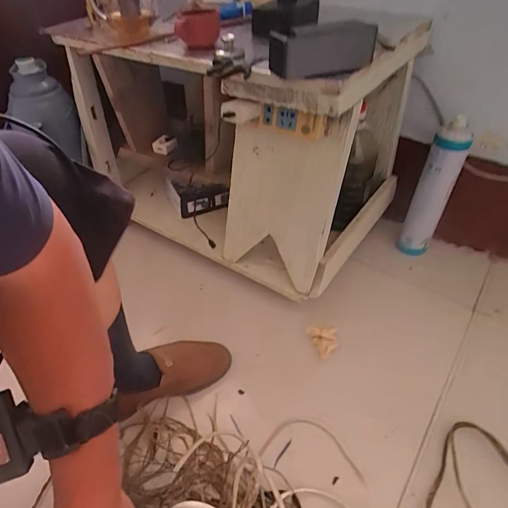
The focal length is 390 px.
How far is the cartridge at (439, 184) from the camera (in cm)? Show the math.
Opposite edges: (463, 115), (409, 255)
True span ≈ 31.2 cm
Apparent span = √((463 − 409)² + (255 − 115)²) = 150 px
Distance from the camera = focal length × true span ÷ apparent span = 390 × 31.2 ÷ 150 = 81.1 cm
